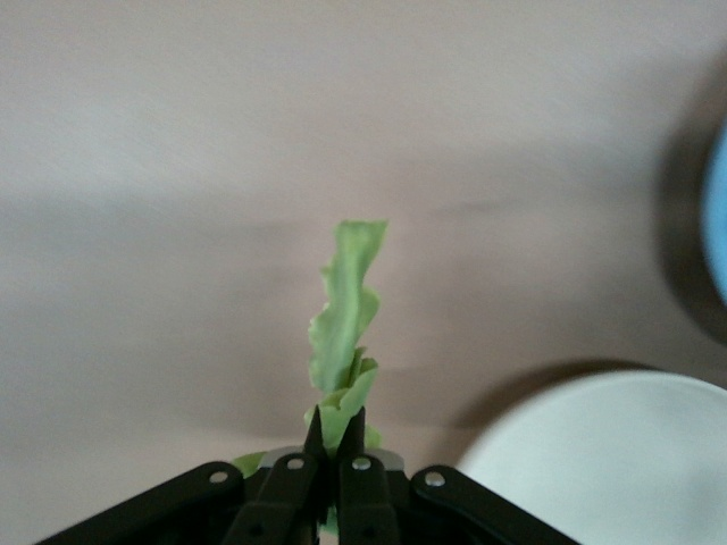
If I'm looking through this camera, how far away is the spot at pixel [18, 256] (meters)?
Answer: Estimated at 0.232m.
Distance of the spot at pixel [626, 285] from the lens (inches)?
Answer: I'd say 9.2in.
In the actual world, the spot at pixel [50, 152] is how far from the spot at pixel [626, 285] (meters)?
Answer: It comes to 0.306m.
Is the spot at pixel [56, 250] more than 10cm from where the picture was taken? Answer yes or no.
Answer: Yes.
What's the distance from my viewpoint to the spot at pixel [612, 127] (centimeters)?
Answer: The spot at pixel [612, 127] sits about 21.5cm away.
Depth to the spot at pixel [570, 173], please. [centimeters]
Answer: That's 22.0cm.
